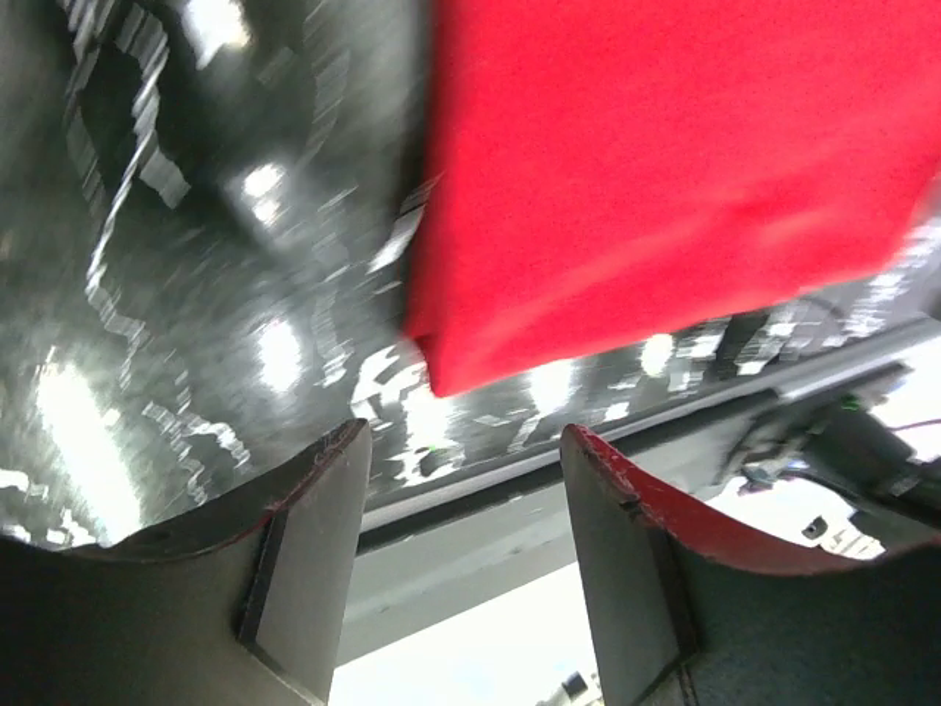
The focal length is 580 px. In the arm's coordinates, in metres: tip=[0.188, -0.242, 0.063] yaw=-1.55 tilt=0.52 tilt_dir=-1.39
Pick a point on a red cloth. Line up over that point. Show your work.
Red cloth: at (662, 165)
Spot straight below the gripper: (391, 323)
Gap right in the image ≈ 0.081 m
Gap up in the image ≈ 0.042 m
Image right, in the arm's axes = (cos(yaw), sin(yaw)) = (cos(-1.55), sin(-1.55)) = (0.021, -1.000)
Image up, in the arm's axes = (-sin(yaw), cos(yaw)) = (1.000, 0.021)
Move = gap right × image right + gap up × image up = 0.081 × (0.021, -1.000) + 0.042 × (1.000, 0.021) = (0.044, -0.080) m
Target = tip + move = (0.188, -0.242) + (0.044, -0.080) = (0.232, -0.322) m
Distance to move = √(0.044² + (-0.080)²) = 0.091 m
Already lined up (within 0.02 m)? 0.091 ≥ 0.02, so no
